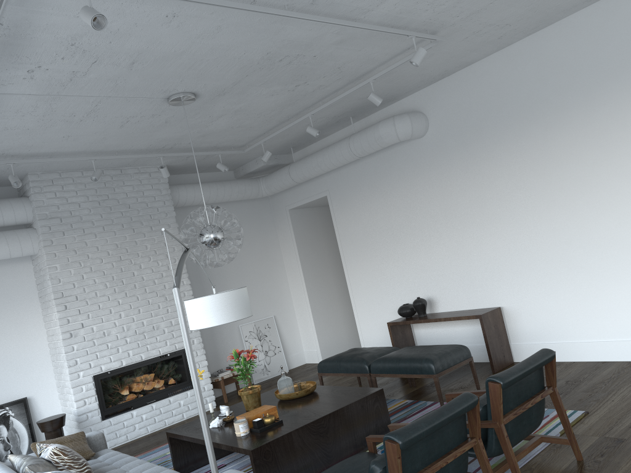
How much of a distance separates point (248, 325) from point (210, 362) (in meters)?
0.80

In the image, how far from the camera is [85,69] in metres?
3.89

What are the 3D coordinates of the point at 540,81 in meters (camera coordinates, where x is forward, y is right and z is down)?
(5.32, 2.18, -1.51)

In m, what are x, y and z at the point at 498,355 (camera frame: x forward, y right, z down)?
(5.74, 1.92, 1.25)

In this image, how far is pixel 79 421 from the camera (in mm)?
5968

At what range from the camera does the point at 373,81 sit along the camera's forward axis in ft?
17.5

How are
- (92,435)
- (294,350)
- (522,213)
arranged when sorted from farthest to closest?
(294,350), (522,213), (92,435)

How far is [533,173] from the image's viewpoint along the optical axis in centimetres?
549

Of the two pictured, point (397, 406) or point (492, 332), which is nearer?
point (397, 406)

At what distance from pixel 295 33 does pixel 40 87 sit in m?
1.92

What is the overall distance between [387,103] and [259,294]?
11.7 ft

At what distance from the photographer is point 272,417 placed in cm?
408

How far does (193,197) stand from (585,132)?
4.85 meters

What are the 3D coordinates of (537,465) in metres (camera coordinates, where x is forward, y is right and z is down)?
(3.36, 1.36, 1.41)

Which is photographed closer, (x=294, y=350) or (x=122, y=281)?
(x=122, y=281)

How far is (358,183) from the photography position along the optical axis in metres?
7.34

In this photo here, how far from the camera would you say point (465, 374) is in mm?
5866

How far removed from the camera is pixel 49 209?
6.18 meters

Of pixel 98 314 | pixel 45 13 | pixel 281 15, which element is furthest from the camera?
pixel 98 314

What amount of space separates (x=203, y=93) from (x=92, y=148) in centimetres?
166

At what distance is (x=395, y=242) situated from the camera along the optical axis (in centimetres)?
700

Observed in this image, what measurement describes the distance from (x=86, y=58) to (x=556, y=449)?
4057 mm

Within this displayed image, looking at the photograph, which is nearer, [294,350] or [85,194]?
[85,194]
